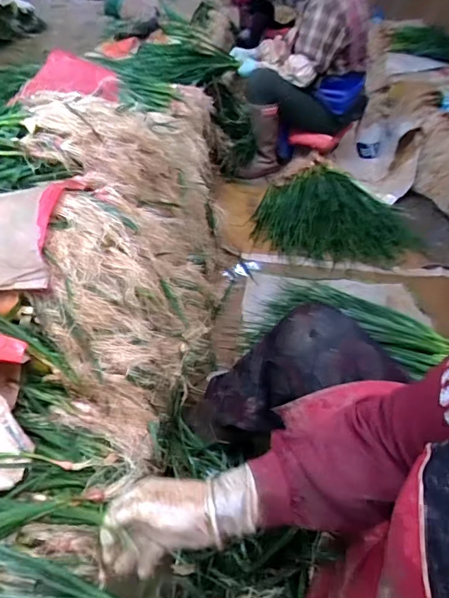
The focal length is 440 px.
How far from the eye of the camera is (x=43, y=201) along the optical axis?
0.67 meters

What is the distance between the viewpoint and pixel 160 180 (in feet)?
3.04

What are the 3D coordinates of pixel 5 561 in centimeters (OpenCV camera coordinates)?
(-24.8, 29.7, 49.9)

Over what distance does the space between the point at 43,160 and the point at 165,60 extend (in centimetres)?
132.8

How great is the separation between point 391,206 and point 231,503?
5.626 feet

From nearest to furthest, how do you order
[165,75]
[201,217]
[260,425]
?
1. [260,425]
2. [201,217]
3. [165,75]

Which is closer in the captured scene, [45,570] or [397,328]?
[45,570]

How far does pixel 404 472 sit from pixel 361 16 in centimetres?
193.2

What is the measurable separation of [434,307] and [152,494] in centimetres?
125.7

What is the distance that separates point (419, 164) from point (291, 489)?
1.95 metres

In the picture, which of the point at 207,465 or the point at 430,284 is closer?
the point at 207,465

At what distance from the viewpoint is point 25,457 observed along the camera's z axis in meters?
0.59

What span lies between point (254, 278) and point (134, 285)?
2.387ft

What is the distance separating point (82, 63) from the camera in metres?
1.08

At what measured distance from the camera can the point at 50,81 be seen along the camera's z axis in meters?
1.12

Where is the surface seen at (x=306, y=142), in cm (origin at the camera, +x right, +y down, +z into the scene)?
(37.3, -71.2, 200.7)

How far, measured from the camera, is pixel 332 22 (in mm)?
1710

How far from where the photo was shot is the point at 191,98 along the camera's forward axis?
1.59 metres

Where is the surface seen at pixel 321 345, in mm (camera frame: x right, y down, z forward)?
(122, 59, 556)

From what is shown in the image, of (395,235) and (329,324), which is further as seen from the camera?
(395,235)

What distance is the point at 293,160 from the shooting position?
198.8cm

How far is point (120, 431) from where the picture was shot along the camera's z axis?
72.0cm

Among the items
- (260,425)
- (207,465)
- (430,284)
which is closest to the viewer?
(260,425)
